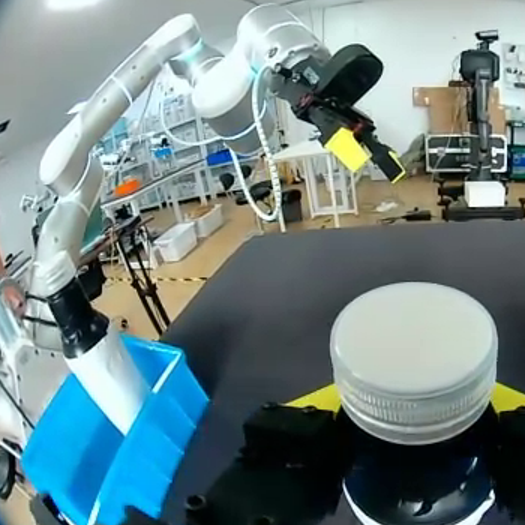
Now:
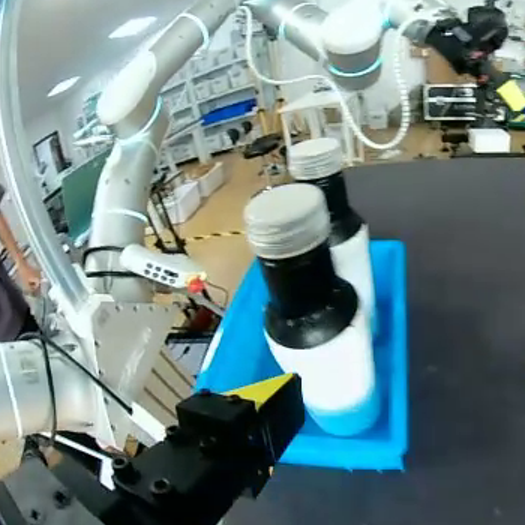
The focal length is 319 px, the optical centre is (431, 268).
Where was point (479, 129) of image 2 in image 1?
[474, 182]
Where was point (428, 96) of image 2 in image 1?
[429, 147]
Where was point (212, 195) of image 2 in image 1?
[209, 236]
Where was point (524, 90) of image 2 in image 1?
out of view
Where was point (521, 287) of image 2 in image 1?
hidden
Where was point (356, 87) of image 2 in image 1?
[244, 150]
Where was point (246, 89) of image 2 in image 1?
hidden
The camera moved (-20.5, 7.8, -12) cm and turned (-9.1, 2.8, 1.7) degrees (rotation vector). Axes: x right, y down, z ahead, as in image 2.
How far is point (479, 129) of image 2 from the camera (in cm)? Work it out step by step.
Same point in image 1: (474, 182)
Lens distortion: too large to triangulate
Depth ≈ 248.0 cm
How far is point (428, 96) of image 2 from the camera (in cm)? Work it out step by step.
Same point in image 1: (429, 147)
Lens distortion: too large to triangulate
Depth ≈ 332.2 cm
